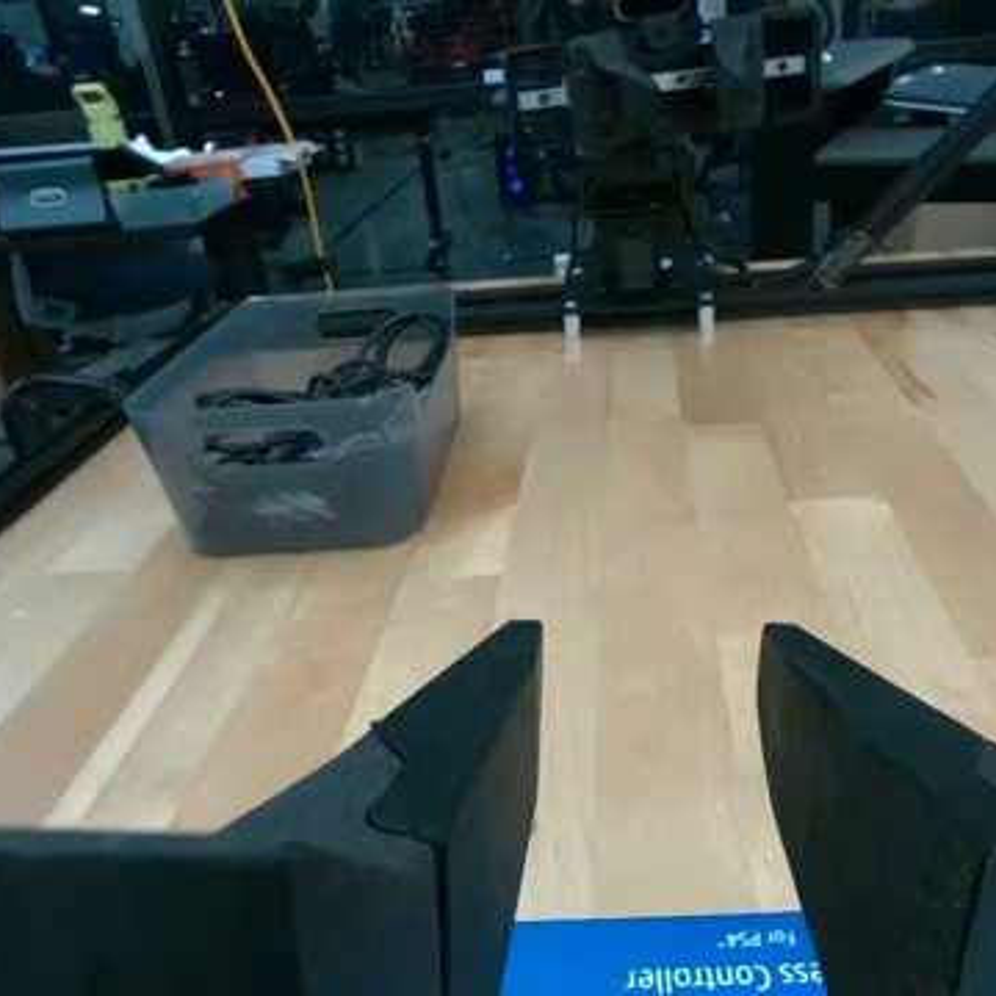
| the grey bin located at (349,499) left or right of hand | left |
| axial distance tip to the grey bin located at (349,499) | 0.329 metres |
